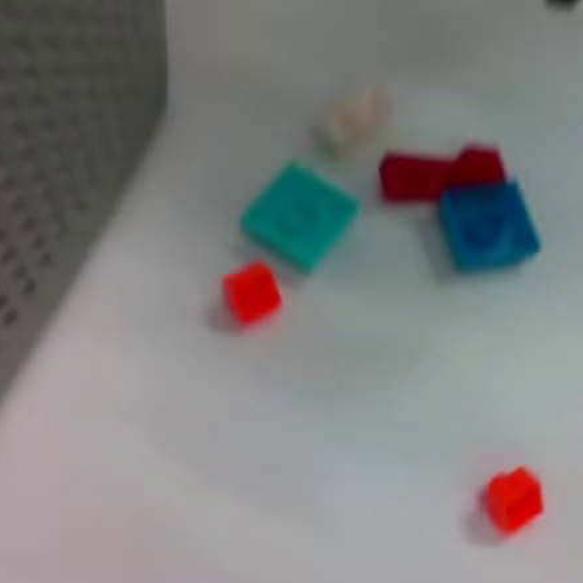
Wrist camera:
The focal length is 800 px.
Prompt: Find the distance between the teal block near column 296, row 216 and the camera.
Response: Around 29.6cm

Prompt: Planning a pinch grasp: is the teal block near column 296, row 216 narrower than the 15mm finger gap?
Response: No

